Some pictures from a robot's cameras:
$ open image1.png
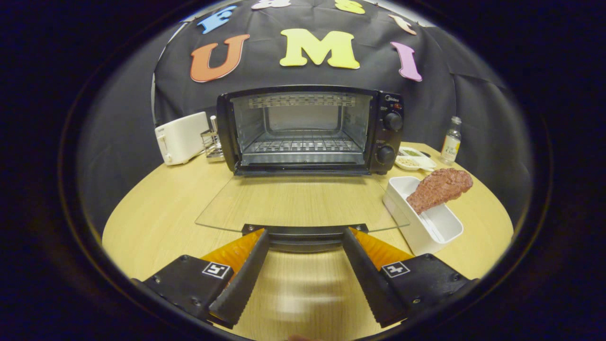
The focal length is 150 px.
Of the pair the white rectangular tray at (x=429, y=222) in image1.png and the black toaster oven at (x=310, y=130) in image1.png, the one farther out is the black toaster oven.
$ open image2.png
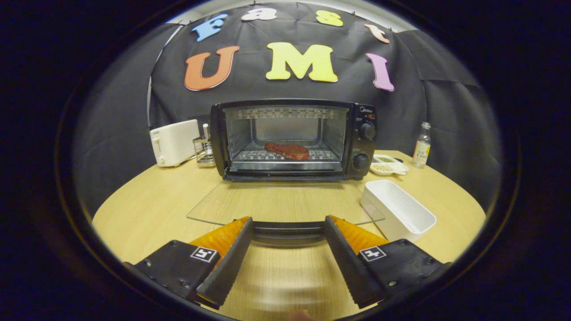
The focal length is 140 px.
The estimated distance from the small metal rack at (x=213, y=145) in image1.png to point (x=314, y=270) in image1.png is 45 cm.
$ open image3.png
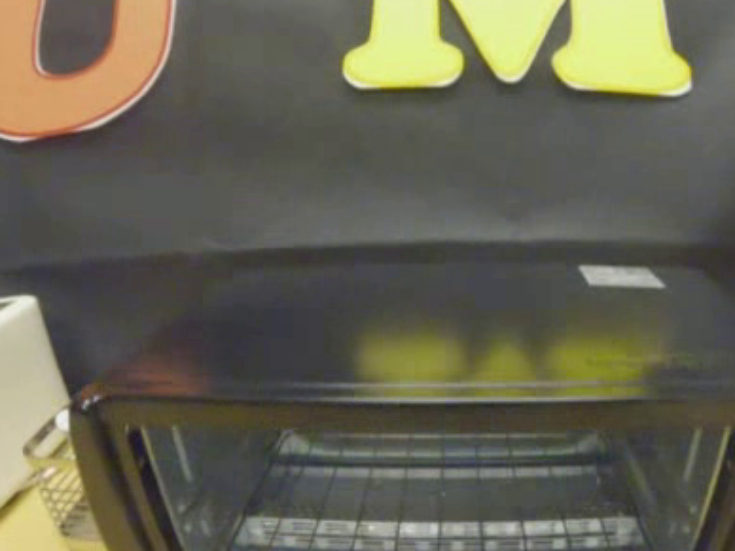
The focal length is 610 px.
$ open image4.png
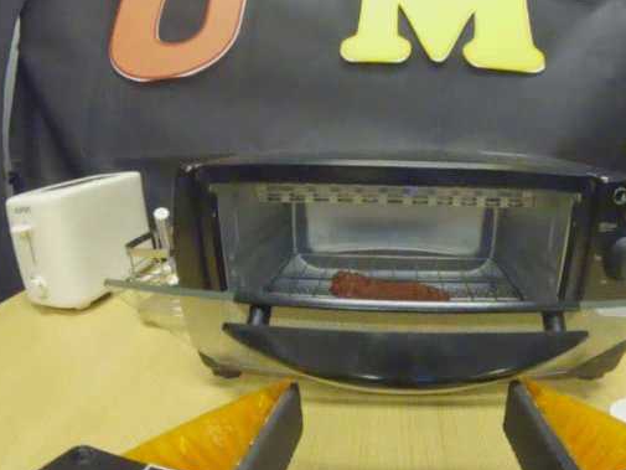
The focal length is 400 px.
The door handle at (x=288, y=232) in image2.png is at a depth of 14 cm.
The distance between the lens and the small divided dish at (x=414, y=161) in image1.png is 36 cm.
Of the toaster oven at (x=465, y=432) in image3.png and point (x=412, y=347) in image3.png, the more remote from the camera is point (x=412, y=347) in image3.png.
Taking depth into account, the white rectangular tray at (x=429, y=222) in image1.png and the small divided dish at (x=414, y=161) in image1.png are 25 cm apart.
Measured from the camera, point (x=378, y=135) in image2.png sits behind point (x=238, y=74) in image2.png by 16 cm.
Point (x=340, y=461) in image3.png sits 41 cm from the camera.
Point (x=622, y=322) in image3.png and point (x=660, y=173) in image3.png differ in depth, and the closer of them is point (x=622, y=322) in image3.png.
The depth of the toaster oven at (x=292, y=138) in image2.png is 49 cm.
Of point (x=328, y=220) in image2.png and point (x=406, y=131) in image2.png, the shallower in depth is point (x=328, y=220) in image2.png.
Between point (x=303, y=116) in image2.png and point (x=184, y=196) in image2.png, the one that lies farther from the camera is point (x=303, y=116) in image2.png.
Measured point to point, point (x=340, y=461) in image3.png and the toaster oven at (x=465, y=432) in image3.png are 23 cm apart.
